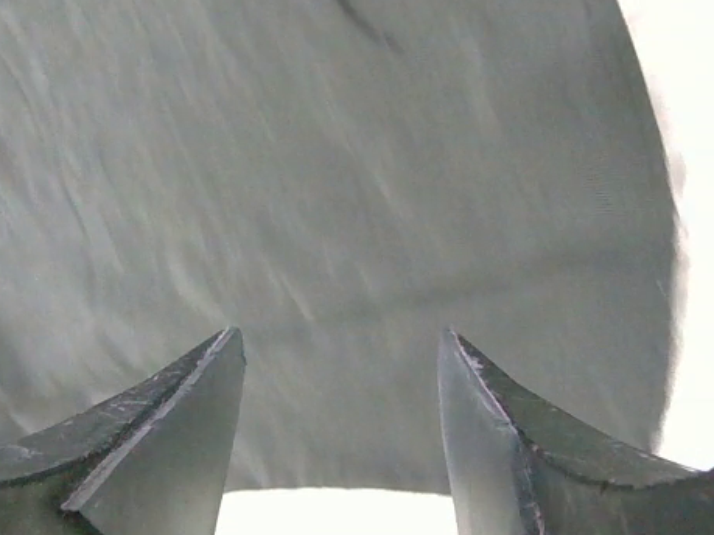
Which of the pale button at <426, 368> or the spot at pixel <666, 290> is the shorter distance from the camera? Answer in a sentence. I don't see a pale button.
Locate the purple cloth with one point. I can't tell, because I don't see any purple cloth.
Give me the depth of the cloth at <301, 148>. I need it in centimeters. Tell me briefly. 28.9 cm or so.
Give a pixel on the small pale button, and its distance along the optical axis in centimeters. I can't spot any small pale button.
